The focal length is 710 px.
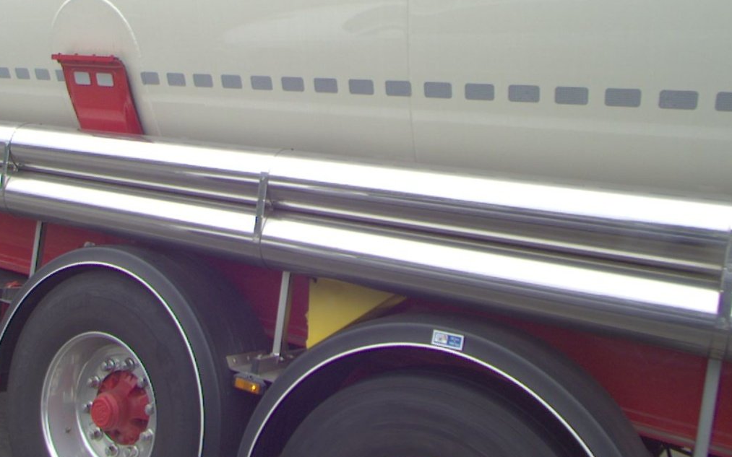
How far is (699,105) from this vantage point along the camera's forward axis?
1918 mm

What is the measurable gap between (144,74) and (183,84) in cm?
17

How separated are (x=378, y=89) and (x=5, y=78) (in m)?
1.87

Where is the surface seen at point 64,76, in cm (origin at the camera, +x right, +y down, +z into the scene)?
(-128, -62, 288)

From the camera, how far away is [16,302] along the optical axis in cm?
550

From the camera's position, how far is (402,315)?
2.63 metres

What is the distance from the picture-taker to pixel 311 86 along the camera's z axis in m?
2.34

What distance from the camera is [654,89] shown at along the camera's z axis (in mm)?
1967

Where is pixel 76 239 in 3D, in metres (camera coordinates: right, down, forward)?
(-1.38, 0.05, 3.26)

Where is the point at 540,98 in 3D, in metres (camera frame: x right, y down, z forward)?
(0.47, -0.35, 2.06)

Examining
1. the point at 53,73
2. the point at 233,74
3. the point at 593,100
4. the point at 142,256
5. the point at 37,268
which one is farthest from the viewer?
the point at 37,268

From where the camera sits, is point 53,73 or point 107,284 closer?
point 53,73

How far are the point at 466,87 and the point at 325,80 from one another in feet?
1.53

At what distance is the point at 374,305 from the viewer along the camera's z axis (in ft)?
8.74

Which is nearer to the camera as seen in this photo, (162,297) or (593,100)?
(593,100)

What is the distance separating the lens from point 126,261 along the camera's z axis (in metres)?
3.21

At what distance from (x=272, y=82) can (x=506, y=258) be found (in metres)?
2.00

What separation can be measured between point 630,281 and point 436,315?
161 centimetres

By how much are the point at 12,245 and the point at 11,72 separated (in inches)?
37.5

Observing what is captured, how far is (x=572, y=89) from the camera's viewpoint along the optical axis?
6.58 feet

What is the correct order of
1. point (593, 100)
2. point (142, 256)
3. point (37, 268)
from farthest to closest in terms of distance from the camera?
point (37, 268) > point (142, 256) > point (593, 100)

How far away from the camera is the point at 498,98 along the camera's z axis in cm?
227

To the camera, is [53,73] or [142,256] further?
[142,256]
